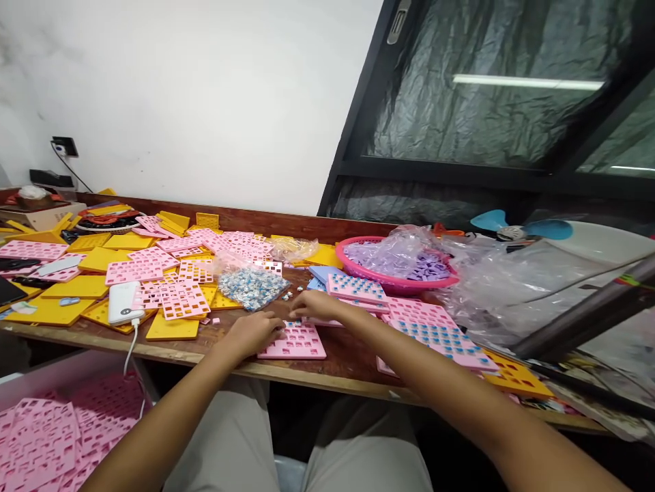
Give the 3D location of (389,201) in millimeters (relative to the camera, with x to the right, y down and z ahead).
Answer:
(256, -256, 1083)

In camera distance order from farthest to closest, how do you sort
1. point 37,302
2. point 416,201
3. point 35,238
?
point 416,201 → point 35,238 → point 37,302

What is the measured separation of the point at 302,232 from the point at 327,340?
0.581 meters

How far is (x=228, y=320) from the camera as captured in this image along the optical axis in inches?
18.71

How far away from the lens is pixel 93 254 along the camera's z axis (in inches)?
18.78

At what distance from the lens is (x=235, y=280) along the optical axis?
56.9 centimetres

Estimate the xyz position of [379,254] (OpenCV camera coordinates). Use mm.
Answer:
(142, 33, 717)

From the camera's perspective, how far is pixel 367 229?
1022 mm

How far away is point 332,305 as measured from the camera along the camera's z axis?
433 millimetres

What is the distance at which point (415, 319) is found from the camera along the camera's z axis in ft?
2.003

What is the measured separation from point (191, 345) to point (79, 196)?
3.446 ft

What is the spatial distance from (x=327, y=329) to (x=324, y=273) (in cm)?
22.9

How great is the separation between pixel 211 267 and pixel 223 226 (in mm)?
378

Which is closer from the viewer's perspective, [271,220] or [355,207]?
[271,220]

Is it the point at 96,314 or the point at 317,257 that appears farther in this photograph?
the point at 317,257

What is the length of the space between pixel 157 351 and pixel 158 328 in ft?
0.218

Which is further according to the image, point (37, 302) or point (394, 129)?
point (394, 129)

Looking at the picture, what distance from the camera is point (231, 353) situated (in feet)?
1.071

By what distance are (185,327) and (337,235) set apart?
2.441 ft

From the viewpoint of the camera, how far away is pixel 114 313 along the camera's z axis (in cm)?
35.1

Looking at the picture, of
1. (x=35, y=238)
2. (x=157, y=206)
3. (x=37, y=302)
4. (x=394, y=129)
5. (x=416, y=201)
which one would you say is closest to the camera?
(x=37, y=302)

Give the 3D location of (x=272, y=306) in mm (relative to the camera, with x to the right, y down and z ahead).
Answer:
(-143, 215, 568)

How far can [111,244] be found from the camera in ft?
1.826
